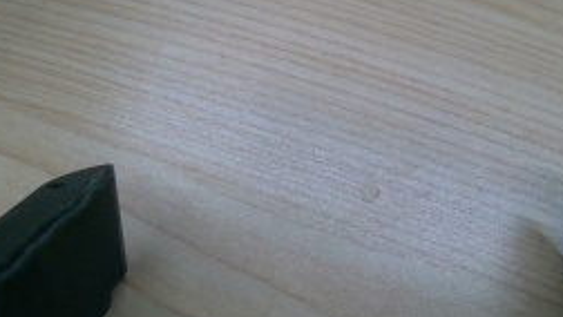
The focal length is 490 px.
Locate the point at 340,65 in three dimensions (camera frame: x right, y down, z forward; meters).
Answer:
(0.015, -0.023, 0.119)

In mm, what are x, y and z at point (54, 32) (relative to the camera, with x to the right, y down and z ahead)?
(-59, -33, 128)

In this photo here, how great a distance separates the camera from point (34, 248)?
0.202ft

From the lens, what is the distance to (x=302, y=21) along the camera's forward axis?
0.127 m

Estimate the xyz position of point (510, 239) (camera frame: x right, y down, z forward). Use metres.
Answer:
(0.047, 0.017, 0.098)

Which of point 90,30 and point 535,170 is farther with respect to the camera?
point 90,30

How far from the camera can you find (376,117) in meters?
0.113

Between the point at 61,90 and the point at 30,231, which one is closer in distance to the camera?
the point at 30,231

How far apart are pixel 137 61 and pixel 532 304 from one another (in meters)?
0.104

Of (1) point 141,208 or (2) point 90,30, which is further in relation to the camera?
(2) point 90,30

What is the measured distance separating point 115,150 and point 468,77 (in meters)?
0.085

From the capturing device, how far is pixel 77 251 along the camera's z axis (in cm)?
7.0

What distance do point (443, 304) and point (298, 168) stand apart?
1.60 inches

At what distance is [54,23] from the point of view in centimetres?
12.9

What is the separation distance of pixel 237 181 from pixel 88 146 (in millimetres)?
36

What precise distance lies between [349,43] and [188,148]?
4.8 centimetres

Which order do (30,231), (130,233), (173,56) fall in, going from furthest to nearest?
(173,56) → (130,233) → (30,231)

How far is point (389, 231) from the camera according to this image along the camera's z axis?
100mm

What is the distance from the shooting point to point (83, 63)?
4.83 inches

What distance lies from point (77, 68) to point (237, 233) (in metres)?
0.060

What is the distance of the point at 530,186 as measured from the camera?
0.339 feet

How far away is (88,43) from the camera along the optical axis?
0.412 ft

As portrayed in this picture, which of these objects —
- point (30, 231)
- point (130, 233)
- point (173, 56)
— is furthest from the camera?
point (173, 56)
